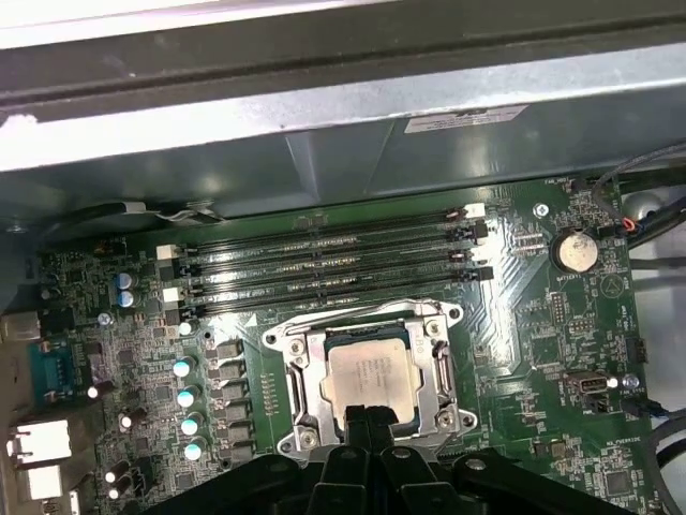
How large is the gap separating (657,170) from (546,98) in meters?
0.221

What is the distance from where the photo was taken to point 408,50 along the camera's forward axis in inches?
2.67

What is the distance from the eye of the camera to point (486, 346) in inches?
8.61

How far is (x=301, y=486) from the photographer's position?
0.347ft

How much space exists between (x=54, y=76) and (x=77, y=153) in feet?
0.040

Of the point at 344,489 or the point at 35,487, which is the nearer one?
the point at 344,489

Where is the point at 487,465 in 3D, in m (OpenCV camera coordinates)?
(0.037, 0.052, 0.107)

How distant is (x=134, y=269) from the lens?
215 mm

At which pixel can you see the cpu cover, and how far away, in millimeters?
(310, 369), 210 millimeters

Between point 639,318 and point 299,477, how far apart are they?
219 millimetres

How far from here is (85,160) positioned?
69 millimetres

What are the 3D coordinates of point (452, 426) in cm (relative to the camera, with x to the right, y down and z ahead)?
(5.6, 8.2, 21.3)

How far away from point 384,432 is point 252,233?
122mm

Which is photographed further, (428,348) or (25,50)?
(428,348)

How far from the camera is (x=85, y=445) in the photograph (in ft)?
0.650

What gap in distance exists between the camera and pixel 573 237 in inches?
8.42

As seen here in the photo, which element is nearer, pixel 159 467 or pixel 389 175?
pixel 389 175

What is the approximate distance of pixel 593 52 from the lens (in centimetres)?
6.9
